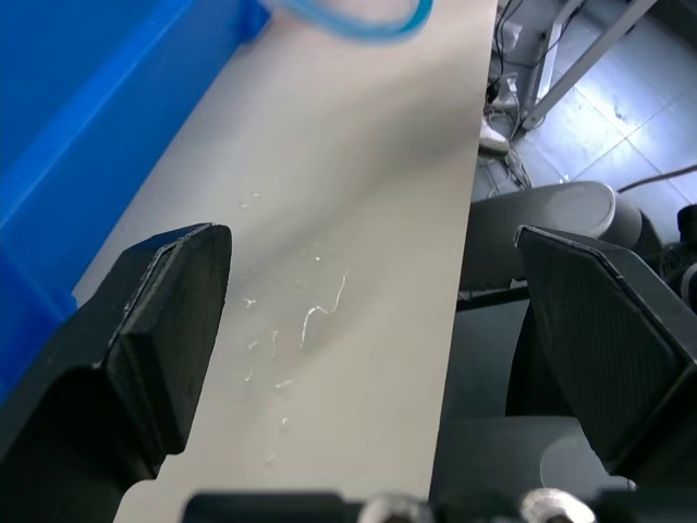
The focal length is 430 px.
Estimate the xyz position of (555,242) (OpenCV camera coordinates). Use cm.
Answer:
(4.1, -0.4, 8.3)

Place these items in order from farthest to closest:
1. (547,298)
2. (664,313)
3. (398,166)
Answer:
(398,166) > (547,298) > (664,313)

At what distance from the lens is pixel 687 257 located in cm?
30.0

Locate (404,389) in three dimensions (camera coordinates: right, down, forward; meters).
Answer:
(0.031, 0.067, 0.224)

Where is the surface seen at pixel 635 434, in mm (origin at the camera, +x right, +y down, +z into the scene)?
(43, 26, 62)

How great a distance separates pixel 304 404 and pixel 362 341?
4.6cm

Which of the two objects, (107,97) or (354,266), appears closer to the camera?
(107,97)

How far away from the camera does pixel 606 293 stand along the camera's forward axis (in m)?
0.068

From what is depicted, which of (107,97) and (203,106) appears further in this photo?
(203,106)

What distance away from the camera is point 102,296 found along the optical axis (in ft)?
0.201

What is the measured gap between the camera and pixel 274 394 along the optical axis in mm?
207

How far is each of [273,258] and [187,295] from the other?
173 mm

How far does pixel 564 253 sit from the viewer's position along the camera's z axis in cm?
8.0

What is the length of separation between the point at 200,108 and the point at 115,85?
0.127 meters

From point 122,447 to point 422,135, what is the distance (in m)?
0.301

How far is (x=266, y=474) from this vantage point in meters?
0.187

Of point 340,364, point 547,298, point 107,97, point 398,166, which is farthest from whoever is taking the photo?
point 398,166

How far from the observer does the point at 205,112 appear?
0.910 ft

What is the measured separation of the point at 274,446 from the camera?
19.5 cm

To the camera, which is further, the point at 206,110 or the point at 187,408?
the point at 206,110

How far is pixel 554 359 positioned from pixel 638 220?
37.2 centimetres

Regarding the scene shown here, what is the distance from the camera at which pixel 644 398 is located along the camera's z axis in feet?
0.198

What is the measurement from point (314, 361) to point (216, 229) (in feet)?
0.468
